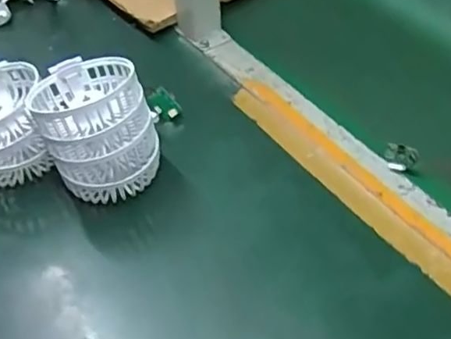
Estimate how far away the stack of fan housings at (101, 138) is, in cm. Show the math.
Opposite edges: (69, 58), (122, 199)
Real size ≈ 13.2 cm
Size in the image = √((122 − 69)² + (199 − 58)²) = 151 px
Focal length ≈ 580 px
Distance from the camera = focal length × real size / size in the image = 580 × 13.2 / 151 = 50.7 cm
